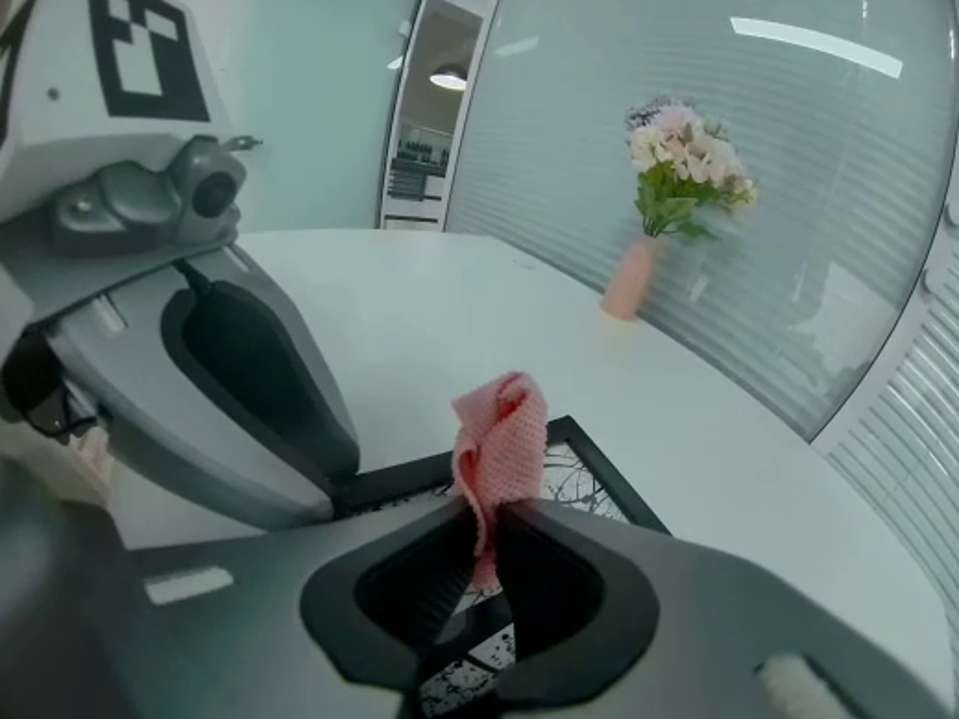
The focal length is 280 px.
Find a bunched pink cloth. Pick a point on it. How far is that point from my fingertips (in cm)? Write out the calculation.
Where the fingertips would meet: pixel (469, 489), depth ~ 10.7 cm
Bunched pink cloth: pixel (503, 438), depth ~ 10.3 cm
Forward = object depth - fingertip depth = 10.3 - 10.7 = -0.4 cm
Right of the fingertips ~ 1.3 cm
Down from the fingertips ~ -2.2 cm
Straight-line distance = sqrt(forward**2 + right**2 + down**2) = sqrt((-0.4)**2 + 1.3**2 + (-2.2)**2) = 2.6 cm
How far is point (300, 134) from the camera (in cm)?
107.8
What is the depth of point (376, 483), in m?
0.114
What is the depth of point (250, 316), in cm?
9.0
